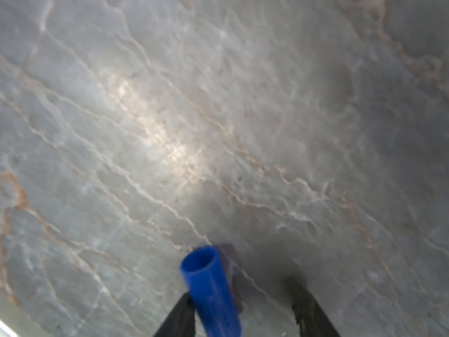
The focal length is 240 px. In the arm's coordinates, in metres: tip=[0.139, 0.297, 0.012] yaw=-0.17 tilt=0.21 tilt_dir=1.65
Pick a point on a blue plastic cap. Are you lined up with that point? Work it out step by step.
Blue plastic cap: at (213, 298)
Spot straight below the gripper: (244, 300)
Error right in the picture ≈ -0.011 m
Error up in the picture ≈ 0.009 m
Picture right, in the arm's axes = (cos(yaw), sin(yaw)) = (cos(-0.17), sin(-0.17)) = (0.986, -0.169)
Picture up, in the arm's axes = (-sin(yaw), cos(yaw)) = (0.169, 0.986)
Move = error right · picture right + error up · picture up = -0.011 · (0.986, -0.169) + 0.009 · (0.169, 0.986) = (-0.009, 0.011) m
Goal = tip + move = (0.139, 0.297) + (-0.009, 0.011) = (0.130, 0.308) m
Length of the move = √((-0.009)² + 0.011²) = 0.014 m
Lined up (within 0.02 m)? 0.014 < 0.02, so yes
